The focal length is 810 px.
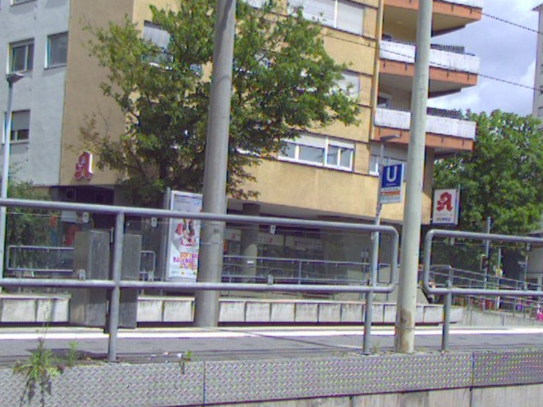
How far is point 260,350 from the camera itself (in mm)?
5534

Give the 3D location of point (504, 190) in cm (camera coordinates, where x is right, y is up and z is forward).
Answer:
(1199, 54, 4341)

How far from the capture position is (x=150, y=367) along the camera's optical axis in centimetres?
474

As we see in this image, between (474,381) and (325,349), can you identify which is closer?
(325,349)

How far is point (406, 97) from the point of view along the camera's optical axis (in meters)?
6.19

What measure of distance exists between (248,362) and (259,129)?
2190 cm

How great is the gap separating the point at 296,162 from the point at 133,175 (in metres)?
9.05

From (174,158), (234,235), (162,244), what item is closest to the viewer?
(162,244)

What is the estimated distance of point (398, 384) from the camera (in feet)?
19.0

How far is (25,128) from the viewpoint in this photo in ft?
105

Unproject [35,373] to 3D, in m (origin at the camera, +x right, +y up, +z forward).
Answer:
(-1.30, -0.90, 4.30)

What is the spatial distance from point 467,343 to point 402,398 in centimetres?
110

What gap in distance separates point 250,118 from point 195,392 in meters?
22.1

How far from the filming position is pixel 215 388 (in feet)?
16.1

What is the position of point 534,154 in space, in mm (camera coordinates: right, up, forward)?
(13686, 2360, 44332)

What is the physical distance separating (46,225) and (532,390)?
21.3 m

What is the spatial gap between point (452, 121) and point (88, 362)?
110ft

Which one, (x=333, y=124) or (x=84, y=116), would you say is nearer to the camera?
(x=84, y=116)

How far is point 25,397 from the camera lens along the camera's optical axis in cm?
425

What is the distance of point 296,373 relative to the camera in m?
5.34

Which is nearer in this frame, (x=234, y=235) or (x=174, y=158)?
(x=174, y=158)

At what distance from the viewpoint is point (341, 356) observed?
219 inches

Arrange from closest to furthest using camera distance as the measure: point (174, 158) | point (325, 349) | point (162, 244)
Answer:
point (325, 349), point (162, 244), point (174, 158)
